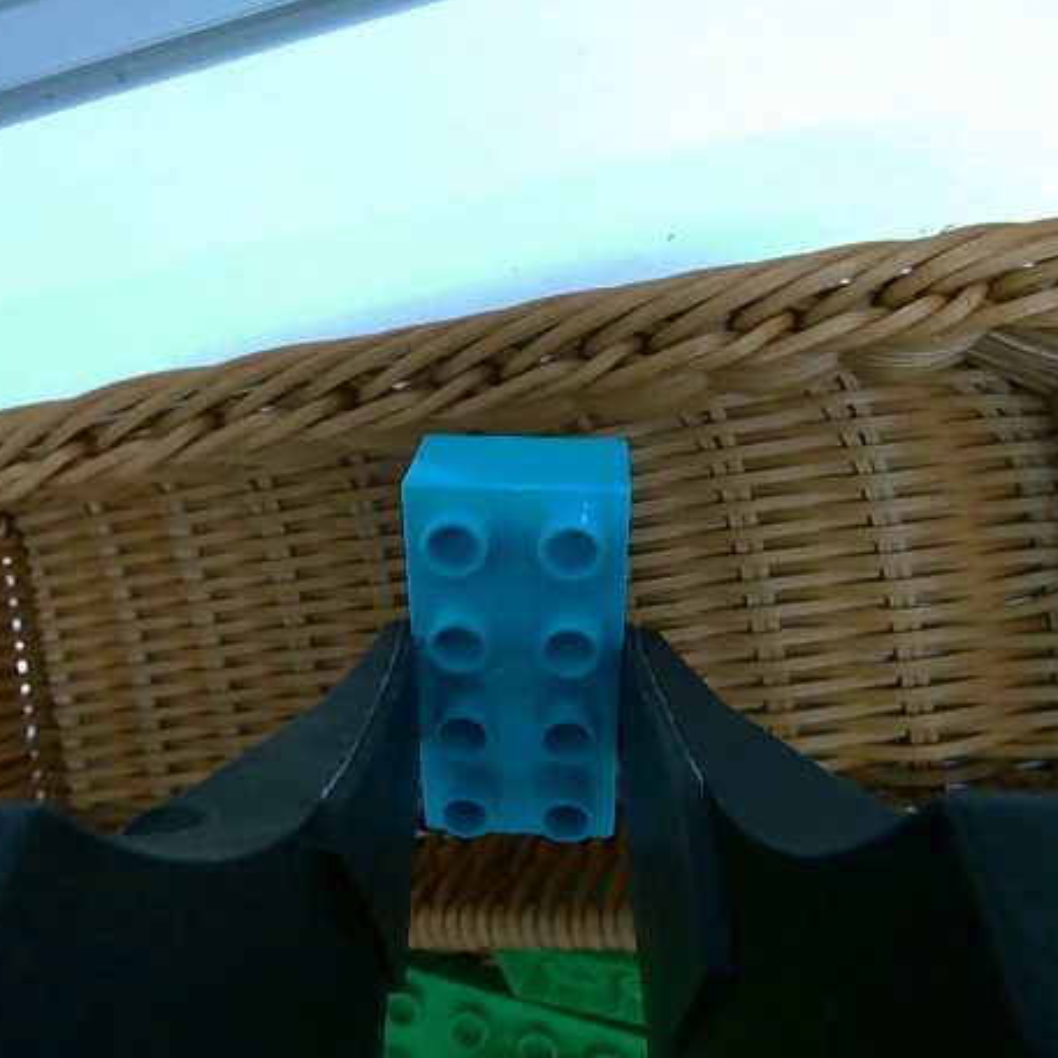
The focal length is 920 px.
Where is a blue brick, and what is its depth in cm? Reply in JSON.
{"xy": [518, 558], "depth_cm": 13.0}
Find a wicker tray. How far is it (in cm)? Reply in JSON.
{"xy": [757, 316], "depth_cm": 14.4}
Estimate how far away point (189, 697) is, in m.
0.230
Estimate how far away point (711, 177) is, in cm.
20.1
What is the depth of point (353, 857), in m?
0.083
